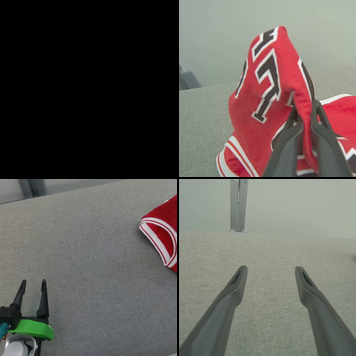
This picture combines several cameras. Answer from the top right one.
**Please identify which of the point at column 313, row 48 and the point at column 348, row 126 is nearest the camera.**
point at column 348, row 126

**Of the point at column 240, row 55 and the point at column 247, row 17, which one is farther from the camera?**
point at column 240, row 55

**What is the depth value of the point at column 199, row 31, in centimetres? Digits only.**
60.0

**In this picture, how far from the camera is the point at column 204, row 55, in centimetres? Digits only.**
66.5

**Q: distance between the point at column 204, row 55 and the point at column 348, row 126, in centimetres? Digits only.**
59.0

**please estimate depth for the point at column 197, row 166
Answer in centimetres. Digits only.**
25.7

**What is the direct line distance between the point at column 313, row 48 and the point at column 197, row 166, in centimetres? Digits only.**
57.5

